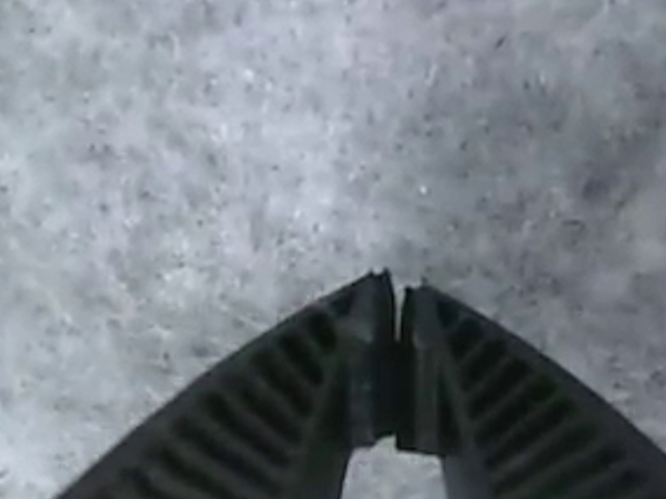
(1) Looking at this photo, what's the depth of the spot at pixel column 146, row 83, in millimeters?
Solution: 136 mm
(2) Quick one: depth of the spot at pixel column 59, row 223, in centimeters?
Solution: 14.1 cm
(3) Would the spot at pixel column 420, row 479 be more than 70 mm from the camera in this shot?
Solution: Yes
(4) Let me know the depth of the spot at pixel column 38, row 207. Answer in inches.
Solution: 5.5 in
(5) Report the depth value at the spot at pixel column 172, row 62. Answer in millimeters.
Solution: 135 mm
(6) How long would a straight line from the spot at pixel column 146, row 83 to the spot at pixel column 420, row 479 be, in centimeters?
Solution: 6.3 cm
